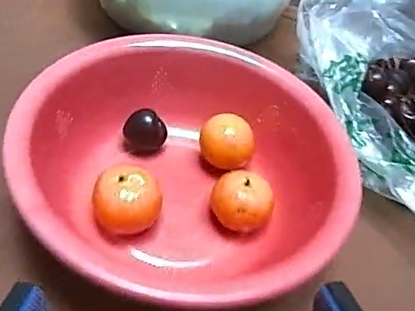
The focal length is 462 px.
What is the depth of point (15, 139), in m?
0.228
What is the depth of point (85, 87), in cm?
28.4
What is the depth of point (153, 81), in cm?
31.2
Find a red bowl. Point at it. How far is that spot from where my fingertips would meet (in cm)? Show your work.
Where the fingertips would meet: at (181, 296), depth ~ 12.9 cm
Red bowl: at (94, 250), depth ~ 19.3 cm
Ahead = object depth - fingertip depth = 19.3 - 12.9 = 6.4 cm
Right of the fingertips ~ -3.7 cm
Down from the fingertips ~ -0.2 cm
Total distance = sqrt(ahead**2 + right**2 + down**2) = sqrt(6.4**2 + (-3.7)**2 + (-0.2)**2) = 7.4 cm
